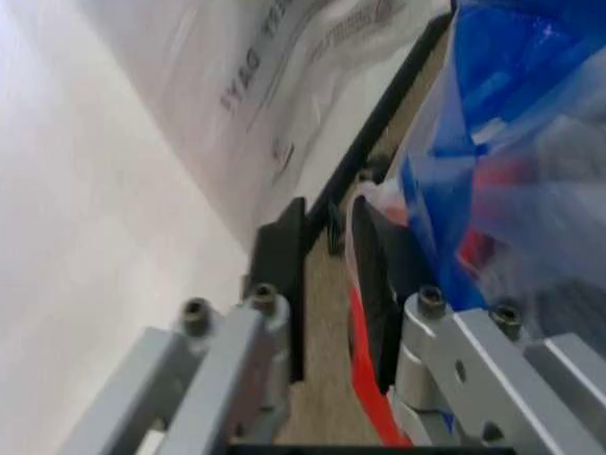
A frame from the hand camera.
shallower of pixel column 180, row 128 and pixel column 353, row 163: Pixel column 180, row 128.
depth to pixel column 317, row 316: 52.3 cm.
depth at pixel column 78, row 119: 25.2 cm.
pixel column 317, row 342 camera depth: 51.0 cm.
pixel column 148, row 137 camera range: 29.7 cm.
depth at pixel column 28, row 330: 28.1 cm.
